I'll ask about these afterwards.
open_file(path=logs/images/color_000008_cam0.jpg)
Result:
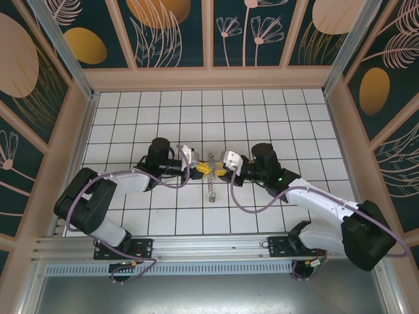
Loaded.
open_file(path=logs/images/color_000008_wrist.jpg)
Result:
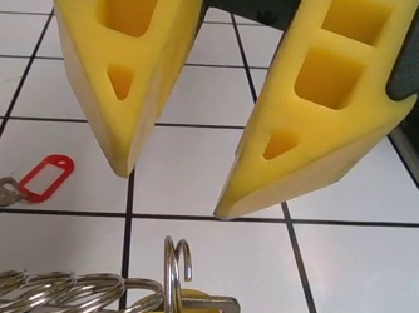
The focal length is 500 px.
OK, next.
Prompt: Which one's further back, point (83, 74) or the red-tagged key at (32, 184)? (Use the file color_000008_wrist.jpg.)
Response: the red-tagged key at (32, 184)

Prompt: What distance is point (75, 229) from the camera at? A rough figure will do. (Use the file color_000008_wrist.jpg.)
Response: 29cm

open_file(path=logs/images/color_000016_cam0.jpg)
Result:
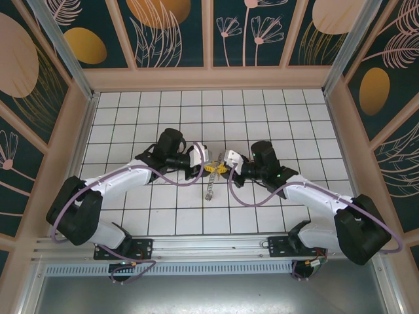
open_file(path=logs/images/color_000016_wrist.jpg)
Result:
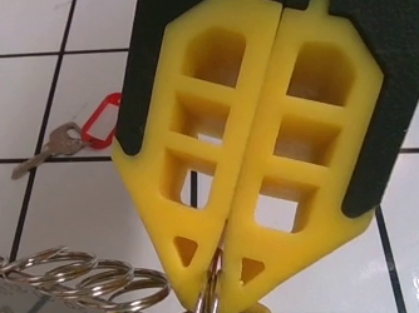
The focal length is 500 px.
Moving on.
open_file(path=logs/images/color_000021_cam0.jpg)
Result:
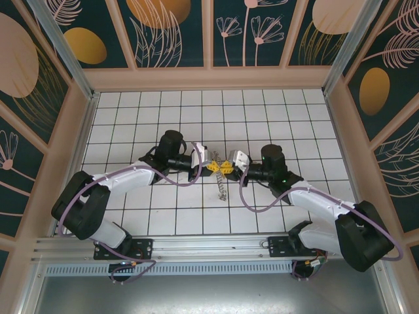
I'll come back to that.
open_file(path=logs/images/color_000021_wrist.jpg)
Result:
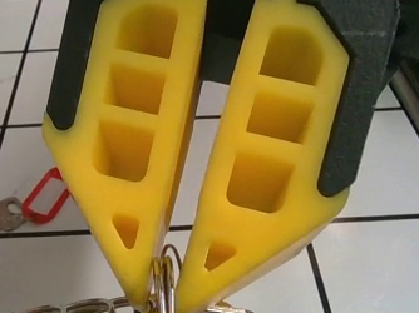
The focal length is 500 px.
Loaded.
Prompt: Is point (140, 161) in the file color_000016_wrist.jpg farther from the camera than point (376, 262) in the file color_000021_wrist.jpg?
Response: no

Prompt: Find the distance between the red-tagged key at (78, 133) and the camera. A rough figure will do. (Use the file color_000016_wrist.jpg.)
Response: 32cm

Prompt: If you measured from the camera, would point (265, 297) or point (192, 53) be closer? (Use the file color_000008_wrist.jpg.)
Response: point (265, 297)

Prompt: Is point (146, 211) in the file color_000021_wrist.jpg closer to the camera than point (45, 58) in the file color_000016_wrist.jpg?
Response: yes

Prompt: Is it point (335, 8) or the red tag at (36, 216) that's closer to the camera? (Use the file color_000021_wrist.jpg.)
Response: point (335, 8)

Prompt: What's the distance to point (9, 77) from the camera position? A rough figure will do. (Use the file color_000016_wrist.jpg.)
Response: 35cm

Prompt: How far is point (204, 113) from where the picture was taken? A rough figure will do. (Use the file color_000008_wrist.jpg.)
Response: 41cm

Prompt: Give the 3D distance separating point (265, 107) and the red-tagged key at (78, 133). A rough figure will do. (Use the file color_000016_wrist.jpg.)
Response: 24cm

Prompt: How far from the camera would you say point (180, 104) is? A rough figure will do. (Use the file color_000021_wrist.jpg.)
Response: 9cm

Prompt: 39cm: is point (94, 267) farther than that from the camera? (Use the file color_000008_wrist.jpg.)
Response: no

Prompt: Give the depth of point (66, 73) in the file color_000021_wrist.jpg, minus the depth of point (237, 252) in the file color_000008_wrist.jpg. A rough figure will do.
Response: -20cm

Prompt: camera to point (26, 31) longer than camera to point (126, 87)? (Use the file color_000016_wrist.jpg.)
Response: yes

